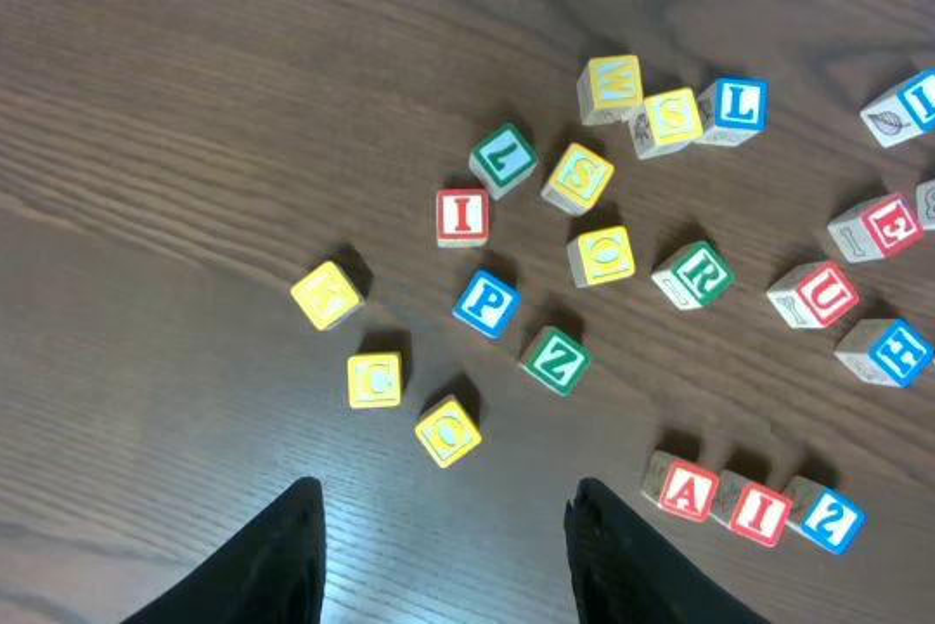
The yellow block near (374, 366) lies, in relation to the green block near (554, 361), on the left side of it in the image.
Horizontal side of the fingertips where the blue block near (485, 305) appears: right
